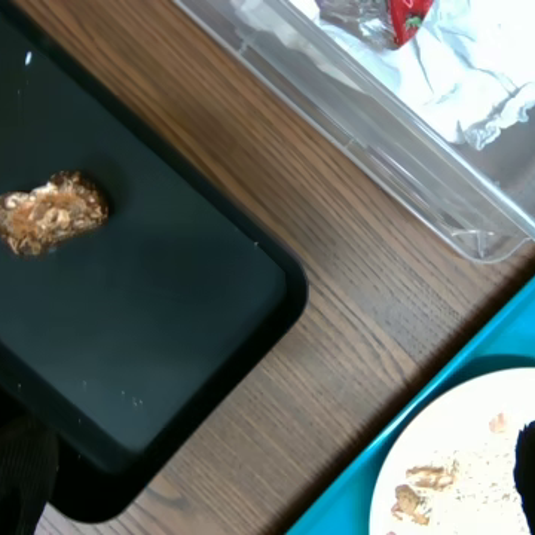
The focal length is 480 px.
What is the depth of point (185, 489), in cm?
29.9
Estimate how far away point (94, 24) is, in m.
0.29
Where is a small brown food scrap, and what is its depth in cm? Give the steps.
Location: (40, 217)
Edges: (35, 189), (59, 242)
Size in the image = √((59 − 35)² + (242 − 189)²) = 58 px
Real size ≈ 3.1 cm
Distance from the camera = focal length × real size ÷ size in the image = 480 × 3.1 ÷ 58 = 25.7 cm
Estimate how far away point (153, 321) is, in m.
0.29
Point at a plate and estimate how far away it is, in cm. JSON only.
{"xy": [529, 394], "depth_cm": 29.5}
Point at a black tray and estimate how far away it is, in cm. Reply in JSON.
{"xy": [103, 336], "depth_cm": 29.4}
